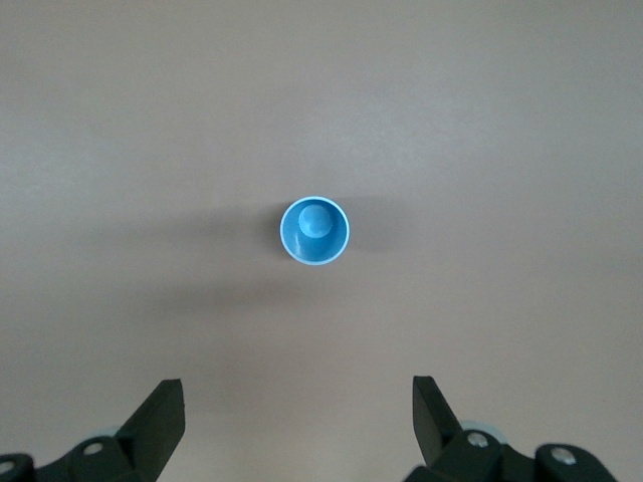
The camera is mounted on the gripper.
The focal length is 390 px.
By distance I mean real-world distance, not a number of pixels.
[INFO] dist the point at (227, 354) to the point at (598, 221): 56.2 centimetres
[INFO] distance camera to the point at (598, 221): 53.5 centimetres
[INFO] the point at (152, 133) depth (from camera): 52.1 centimetres
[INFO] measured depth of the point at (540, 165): 52.3 centimetres
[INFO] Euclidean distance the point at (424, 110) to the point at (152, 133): 36.5 centimetres
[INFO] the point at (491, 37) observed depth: 49.4 centimetres
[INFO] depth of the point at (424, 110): 51.3 centimetres
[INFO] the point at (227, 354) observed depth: 57.7 centimetres
